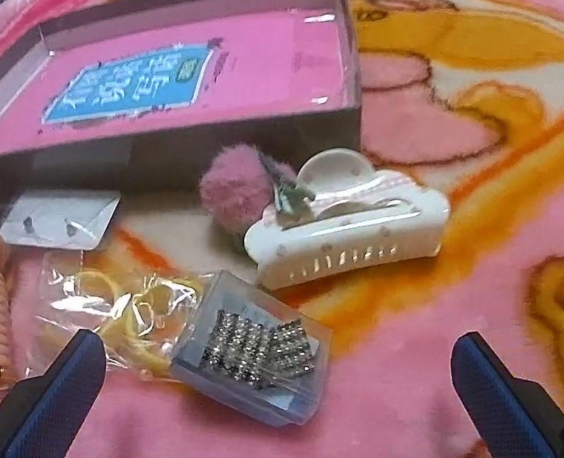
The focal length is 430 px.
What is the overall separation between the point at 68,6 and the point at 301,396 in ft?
1.880

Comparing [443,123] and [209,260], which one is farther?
[443,123]

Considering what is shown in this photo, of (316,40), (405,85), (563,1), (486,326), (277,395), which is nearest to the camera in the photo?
(277,395)

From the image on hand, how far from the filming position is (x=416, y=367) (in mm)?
135

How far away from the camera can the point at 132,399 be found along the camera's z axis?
13.7 centimetres

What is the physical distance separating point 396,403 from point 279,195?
83 millimetres

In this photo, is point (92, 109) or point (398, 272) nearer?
point (398, 272)

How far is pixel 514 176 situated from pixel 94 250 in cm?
20.5

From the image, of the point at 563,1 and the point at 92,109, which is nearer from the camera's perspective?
the point at 92,109

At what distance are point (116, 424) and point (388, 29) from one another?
1.033 feet

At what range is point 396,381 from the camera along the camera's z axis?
0.133 metres

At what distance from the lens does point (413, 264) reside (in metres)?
0.162

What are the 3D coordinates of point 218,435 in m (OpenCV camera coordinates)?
(-0.021, 0.067, 0.127)

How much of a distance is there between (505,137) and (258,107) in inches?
5.53

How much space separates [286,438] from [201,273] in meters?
0.076

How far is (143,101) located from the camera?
26.5 centimetres

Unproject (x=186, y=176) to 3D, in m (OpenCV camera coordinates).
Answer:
(-0.045, -0.024, 0.198)

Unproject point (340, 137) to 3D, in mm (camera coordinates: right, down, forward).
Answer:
(25, -39, 178)

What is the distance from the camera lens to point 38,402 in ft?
0.244

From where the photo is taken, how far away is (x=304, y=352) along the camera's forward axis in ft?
0.406

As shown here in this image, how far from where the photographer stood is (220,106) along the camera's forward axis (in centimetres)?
24.7

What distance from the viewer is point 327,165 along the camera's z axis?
0.527 ft

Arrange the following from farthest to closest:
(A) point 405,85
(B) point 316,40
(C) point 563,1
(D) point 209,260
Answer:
(C) point 563,1 > (B) point 316,40 > (A) point 405,85 > (D) point 209,260
